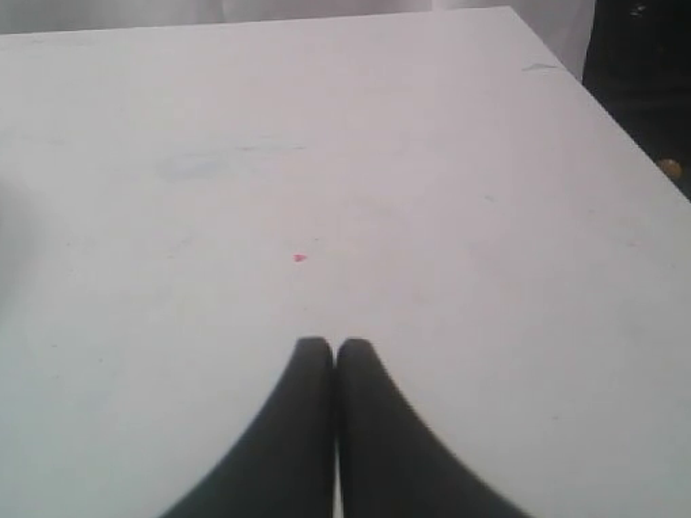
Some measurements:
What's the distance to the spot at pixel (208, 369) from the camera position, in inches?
Approx. 12.6 inches

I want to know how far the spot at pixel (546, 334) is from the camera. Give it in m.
Approx. 0.336 metres

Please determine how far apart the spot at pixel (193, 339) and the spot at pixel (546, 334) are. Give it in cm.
Approx. 17.4 centimetres

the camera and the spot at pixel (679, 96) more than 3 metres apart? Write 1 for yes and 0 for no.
0

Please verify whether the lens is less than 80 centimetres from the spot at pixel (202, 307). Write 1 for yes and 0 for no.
1

